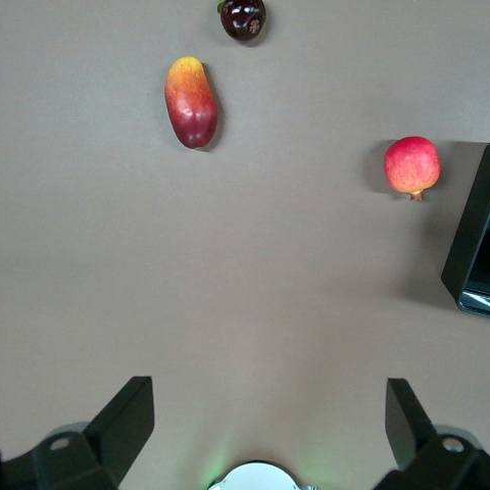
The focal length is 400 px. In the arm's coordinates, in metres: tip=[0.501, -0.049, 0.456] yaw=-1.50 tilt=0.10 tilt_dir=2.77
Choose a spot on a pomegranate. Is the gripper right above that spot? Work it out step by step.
Pomegranate: pixel (411, 162)
Going straight down, the gripper lands at: (300, 236)
Error right in the image ≈ 0.151 m
Error up in the image ≈ 0.106 m
Image right, in the arm's axes = (cos(yaw), sin(yaw)) = (cos(-1.50), sin(-1.50)) = (0.071, -0.997)
Image up, in the arm's axes = (-sin(yaw), cos(yaw)) = (0.997, 0.071)
Move = error right × image right + error up × image up = 0.151 × (0.071, -0.997) + 0.106 × (0.997, 0.071) = (0.116, -0.143) m
New position = tip + move = (0.501, -0.049) + (0.116, -0.143) = (0.617, -0.192) m
Distance to move = √(0.116² + (-0.143)²) = 0.184 m
Lined up (within 0.02 m)? 0.184 ≥ 0.02, so no
